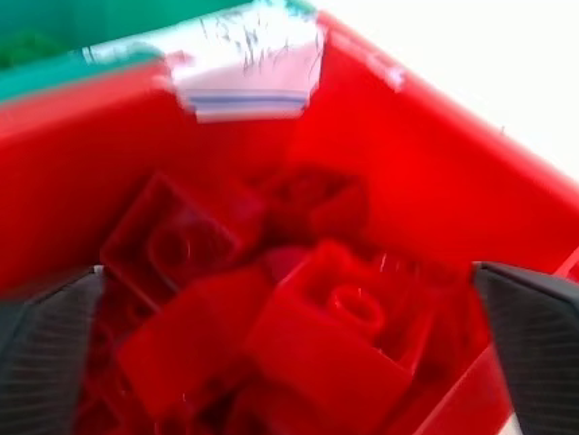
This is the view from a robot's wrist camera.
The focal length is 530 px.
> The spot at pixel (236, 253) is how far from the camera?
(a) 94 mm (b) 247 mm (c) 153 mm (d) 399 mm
(c)
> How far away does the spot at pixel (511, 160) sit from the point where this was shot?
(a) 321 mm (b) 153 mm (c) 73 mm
(b)
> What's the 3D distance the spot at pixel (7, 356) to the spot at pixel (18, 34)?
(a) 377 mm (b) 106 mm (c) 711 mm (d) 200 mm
(d)
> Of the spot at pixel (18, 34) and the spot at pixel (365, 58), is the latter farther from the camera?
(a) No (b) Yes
(a)
